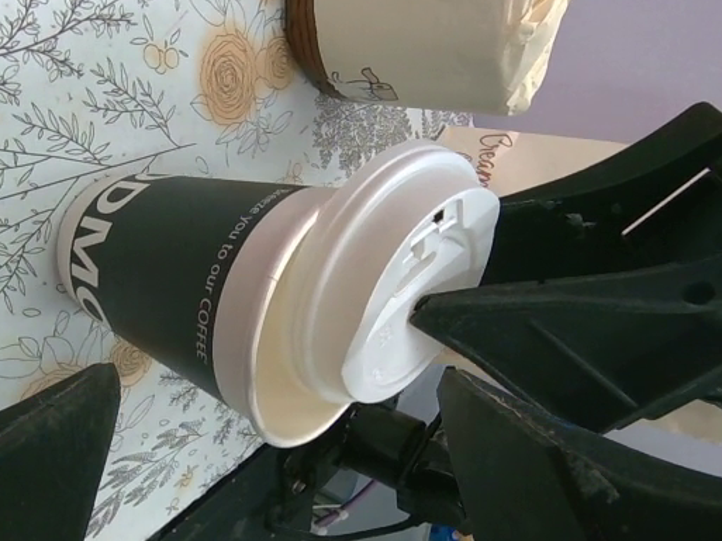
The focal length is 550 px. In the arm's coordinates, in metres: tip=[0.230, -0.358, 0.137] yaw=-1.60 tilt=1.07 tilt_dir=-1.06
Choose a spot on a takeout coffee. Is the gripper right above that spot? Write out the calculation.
Takeout coffee: at (275, 292)
Spot straight below the gripper: (209, 355)
Error right in the image ≈ 0.000 m
Error up in the image ≈ 0.024 m
Image right, in the arm's axes = (cos(yaw), sin(yaw)) = (cos(-1.60), sin(-1.60)) = (-0.029, -1.000)
Image up, in the arm's axes = (-sin(yaw), cos(yaw)) = (1.000, -0.029)
Move = error right × image right + error up × image up = 0.000 × (-0.029, -1.000) + 0.024 × (1.000, -0.029) = (0.024, -0.001) m
New position = tip + move = (0.230, -0.358) + (0.024, -0.001) = (0.254, -0.359) m
Length of the move = √(0.024² + (-0.001)²) = 0.024 m
Lined up (within 0.02 m)? 0.024 ≥ 0.02, so no
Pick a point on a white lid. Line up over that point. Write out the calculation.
White lid: at (403, 233)
Spot straight below the gripper: (209, 355)
Error right in the image ≈ 0.026 m
Error up in the image ≈ 0.038 m
Image right, in the arm's axes = (cos(yaw), sin(yaw)) = (cos(-1.60), sin(-1.60)) = (-0.029, -1.000)
Image up, in the arm's axes = (-sin(yaw), cos(yaw)) = (1.000, -0.029)
Move = error right × image right + error up × image up = 0.026 × (-0.029, -1.000) + 0.038 × (1.000, -0.029) = (0.037, -0.027) m
New position = tip + move = (0.230, -0.358) + (0.037, -0.027) = (0.267, -0.385) m
Length of the move = √(0.037² + (-0.027)²) = 0.046 m
Lined up before the move (within 0.02 m)? 0.046 ≥ 0.02, so no
